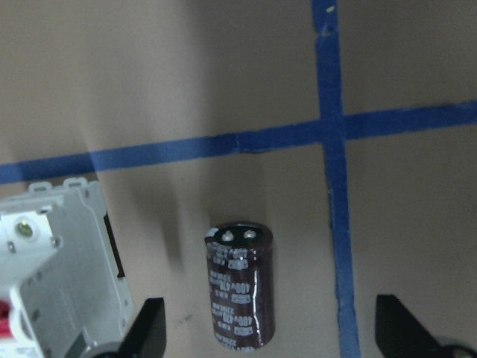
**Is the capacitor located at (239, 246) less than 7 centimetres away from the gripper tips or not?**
yes

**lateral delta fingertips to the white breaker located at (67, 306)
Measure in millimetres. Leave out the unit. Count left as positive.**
78

